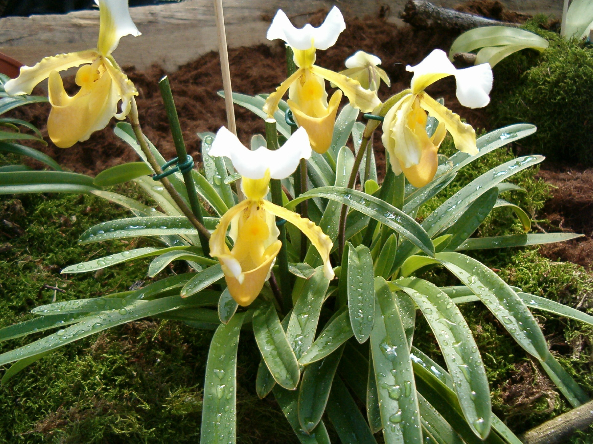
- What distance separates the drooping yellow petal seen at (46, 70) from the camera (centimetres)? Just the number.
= 30.9
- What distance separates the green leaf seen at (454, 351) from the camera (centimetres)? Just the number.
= 31.8
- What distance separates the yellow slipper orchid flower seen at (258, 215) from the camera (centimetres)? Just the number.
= 29.3
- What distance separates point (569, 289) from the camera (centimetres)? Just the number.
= 43.7
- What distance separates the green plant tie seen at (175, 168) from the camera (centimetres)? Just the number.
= 33.4
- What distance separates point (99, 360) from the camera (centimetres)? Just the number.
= 40.4
